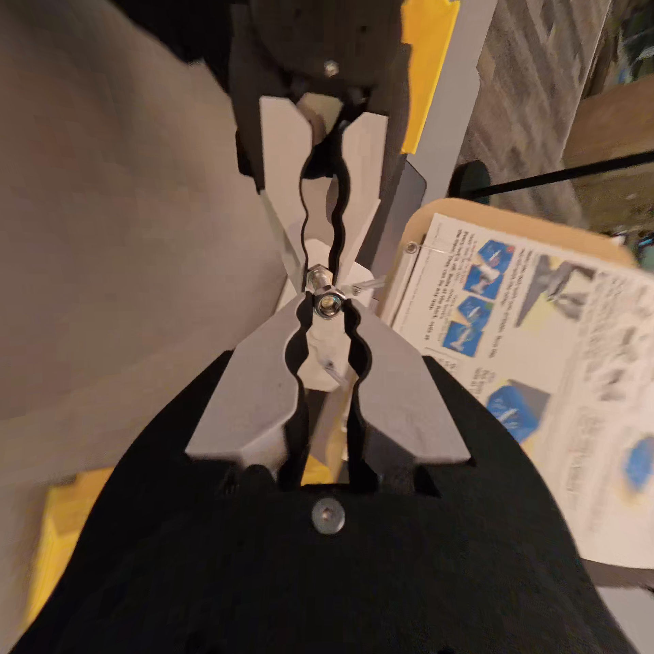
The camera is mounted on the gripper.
<question>Nearer to camera: the point at [588, 157], or the point at [56, 557]?</question>
<answer>the point at [56, 557]</answer>
<question>Now determine: the point at [231, 69] or the point at [591, 94], which is farther from the camera?</question>
<answer>the point at [591, 94]</answer>
<question>Compute the norm of the vector from the point at [591, 94] to the point at [356, 58]. I need it in millimetres.</question>
<answer>3936 millimetres</answer>
<question>For this image, determine the depth of the point at [580, 186]. I need it in millimetres.</question>
<answer>2738 millimetres</answer>
<question>distance camera the point at [312, 434]
I need it in millimetres.</question>
<answer>486 millimetres</answer>
<question>For this image, determine the depth of the point at [356, 58]. I need it in millimetres.</question>
<answer>133 millimetres</answer>
